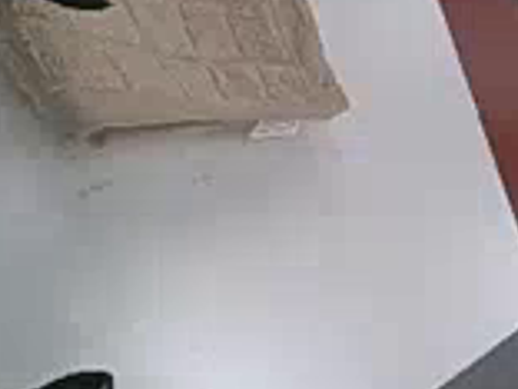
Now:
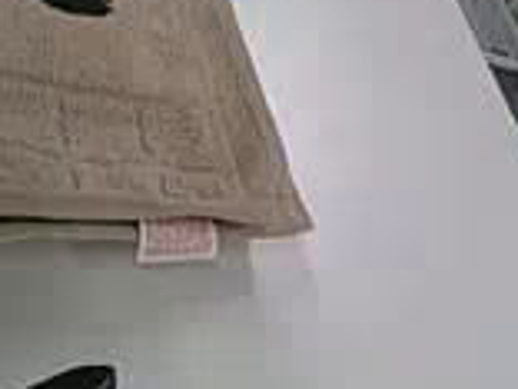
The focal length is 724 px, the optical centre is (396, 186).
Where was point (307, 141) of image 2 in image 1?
out of view
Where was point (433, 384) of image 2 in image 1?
out of view
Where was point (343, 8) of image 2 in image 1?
out of view
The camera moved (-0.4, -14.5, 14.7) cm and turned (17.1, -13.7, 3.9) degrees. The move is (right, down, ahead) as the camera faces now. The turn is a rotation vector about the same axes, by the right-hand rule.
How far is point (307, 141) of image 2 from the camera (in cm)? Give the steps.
Match in image 1: out of view, so can't triangulate
Depth by eye ≈ 34.4 cm
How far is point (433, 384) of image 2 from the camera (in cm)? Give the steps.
Match in image 1: out of view, so can't triangulate
Depth by eye ≈ 30.9 cm
